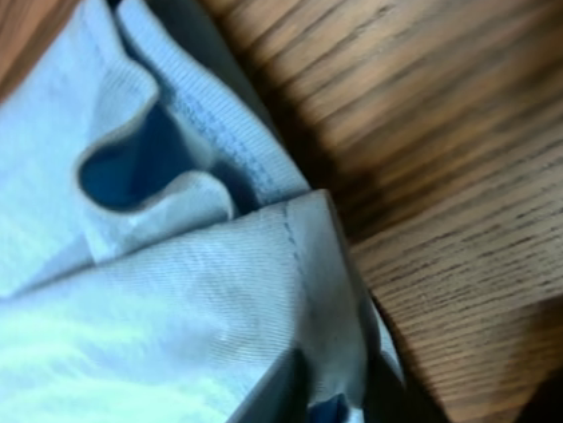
(1) Looking at this photo, is the spot at pixel 290,142 or the spot at pixel 552,182 farther from where the picture was taken?
Solution: the spot at pixel 290,142
(2) the depth at the spot at pixel 46,3?
Solution: 11.3cm
(3) Estimate the real-world distance between the spot at pixel 286,123 and the spot at pixel 217,44.
Solution: 2.3cm
(4) Looking at this photo, what's the depth of the spot at pixel 20,103?
Solution: 11.5cm
